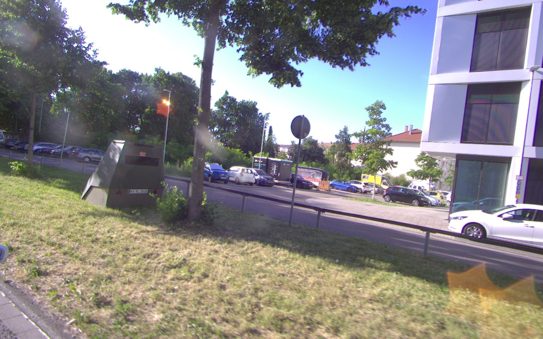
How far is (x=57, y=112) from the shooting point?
185 ft

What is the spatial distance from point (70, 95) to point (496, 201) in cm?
6978

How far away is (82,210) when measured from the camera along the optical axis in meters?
6.51

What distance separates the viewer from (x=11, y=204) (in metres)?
6.18

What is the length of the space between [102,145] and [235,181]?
2936 centimetres

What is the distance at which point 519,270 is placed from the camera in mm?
6461

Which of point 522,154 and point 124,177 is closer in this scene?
point 124,177

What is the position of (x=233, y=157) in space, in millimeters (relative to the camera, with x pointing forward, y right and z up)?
(42054, -5723, 1722)

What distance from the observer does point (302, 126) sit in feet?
24.3

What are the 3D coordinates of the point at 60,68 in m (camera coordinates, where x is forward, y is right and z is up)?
(10.46, -7.70, 3.52)

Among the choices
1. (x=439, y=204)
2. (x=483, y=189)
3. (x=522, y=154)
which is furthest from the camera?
(x=439, y=204)

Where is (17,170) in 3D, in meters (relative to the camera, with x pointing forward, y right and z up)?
(12.35, -11.04, -0.07)

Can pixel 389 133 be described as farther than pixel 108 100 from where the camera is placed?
No

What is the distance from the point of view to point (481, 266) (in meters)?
6.36

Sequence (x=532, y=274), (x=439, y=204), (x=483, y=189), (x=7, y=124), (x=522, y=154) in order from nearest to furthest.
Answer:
(x=532, y=274), (x=522, y=154), (x=483, y=189), (x=439, y=204), (x=7, y=124)

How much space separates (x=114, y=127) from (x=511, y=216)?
76107mm

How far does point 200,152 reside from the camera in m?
6.07

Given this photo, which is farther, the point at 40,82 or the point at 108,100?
the point at 108,100

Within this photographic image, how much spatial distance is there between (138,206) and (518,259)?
1070cm

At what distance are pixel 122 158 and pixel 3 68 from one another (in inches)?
275

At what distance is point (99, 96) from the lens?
207 feet

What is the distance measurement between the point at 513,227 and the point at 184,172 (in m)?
23.4

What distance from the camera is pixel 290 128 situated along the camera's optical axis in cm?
726
